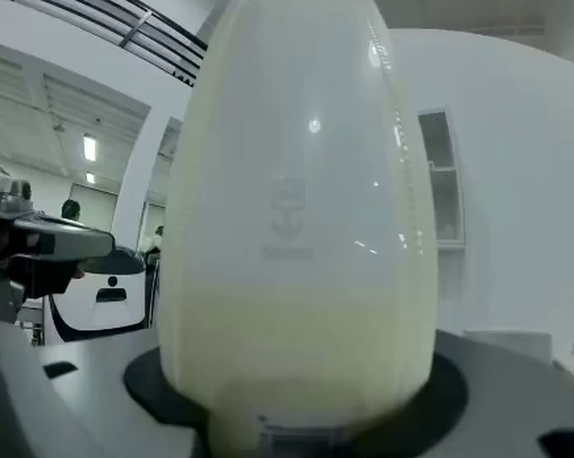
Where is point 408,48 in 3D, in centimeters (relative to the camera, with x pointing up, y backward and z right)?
(129.7, -97.7, 88.5)

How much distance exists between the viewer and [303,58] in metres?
0.075

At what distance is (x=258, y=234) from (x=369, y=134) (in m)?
0.057

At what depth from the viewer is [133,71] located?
120.6 cm

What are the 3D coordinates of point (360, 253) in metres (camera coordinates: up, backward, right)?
(-0.008, -0.065, 0.025)

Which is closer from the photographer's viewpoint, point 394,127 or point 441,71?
point 394,127

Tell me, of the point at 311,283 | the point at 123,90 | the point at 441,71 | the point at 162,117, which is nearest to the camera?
the point at 311,283

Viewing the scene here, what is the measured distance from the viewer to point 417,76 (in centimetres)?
92.7

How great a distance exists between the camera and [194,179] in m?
0.069

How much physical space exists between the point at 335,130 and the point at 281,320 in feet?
0.235

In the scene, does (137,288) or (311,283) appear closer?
(311,283)

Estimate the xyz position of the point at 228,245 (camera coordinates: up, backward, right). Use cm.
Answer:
(-0.6, -6.6, -2.0)

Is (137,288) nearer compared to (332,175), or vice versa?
(332,175)

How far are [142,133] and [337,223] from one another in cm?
206.7

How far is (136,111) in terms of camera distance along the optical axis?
137.8cm

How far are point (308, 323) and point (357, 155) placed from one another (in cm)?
6.2

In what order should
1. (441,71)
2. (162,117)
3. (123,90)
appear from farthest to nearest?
(162,117) → (123,90) → (441,71)

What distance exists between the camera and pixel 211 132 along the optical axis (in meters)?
0.070

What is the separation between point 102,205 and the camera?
1981 mm

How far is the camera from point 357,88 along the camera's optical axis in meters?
0.072

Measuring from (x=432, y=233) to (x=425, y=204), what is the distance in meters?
0.011

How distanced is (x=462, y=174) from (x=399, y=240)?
94.8cm

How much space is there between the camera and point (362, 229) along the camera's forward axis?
0.066 metres
